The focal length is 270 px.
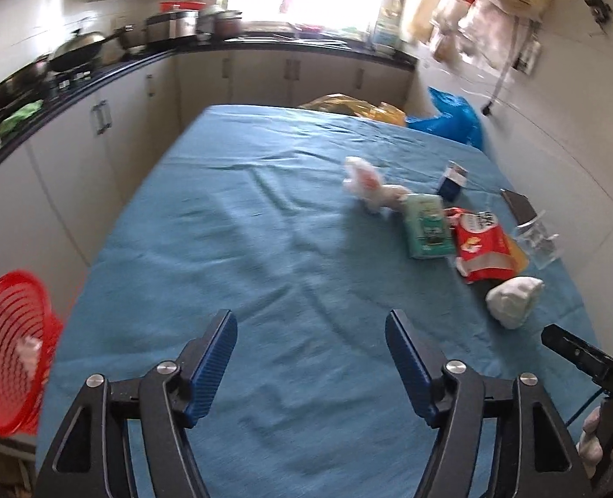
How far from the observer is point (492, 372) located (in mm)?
192

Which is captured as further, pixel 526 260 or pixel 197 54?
pixel 197 54

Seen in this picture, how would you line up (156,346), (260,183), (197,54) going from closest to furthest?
(156,346) < (260,183) < (197,54)

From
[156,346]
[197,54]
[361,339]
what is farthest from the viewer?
[197,54]

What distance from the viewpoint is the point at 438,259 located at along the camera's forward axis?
11.27 inches

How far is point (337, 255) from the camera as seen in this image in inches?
10.66

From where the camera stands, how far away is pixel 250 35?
4.626 ft

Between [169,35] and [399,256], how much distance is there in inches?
67.06

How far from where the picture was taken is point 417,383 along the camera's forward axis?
0.07m

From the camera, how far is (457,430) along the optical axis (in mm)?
47

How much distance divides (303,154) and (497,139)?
687 mm

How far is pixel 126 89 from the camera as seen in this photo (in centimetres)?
83.4

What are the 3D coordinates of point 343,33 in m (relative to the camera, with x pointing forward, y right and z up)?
(1.489, 0.262, 1.588)

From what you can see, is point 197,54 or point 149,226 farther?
point 197,54

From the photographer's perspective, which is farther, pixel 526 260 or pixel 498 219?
pixel 498 219

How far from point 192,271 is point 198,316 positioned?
4.8cm

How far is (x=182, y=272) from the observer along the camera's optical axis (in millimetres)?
231

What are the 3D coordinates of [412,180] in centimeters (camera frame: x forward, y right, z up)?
(39.7, 17.1, 11.1)

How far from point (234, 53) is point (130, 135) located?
2.444 feet

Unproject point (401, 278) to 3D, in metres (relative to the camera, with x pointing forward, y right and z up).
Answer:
(0.260, 0.097, -0.031)

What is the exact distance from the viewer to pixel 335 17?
140.1 cm

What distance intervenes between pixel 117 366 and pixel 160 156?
1.51m

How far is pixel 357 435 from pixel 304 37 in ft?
6.67
